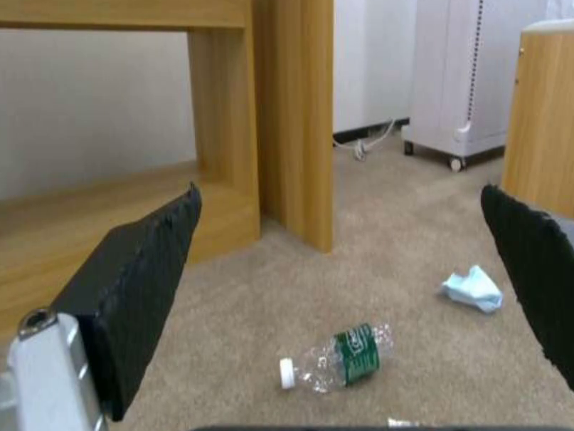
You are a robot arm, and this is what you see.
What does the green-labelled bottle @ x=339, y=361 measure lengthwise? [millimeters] 152 millimeters
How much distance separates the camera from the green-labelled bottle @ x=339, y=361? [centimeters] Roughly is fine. 43 centimeters
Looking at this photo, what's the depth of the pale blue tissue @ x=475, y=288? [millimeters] 541 millimeters
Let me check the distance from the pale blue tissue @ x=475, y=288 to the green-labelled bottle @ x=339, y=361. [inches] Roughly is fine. 10 inches
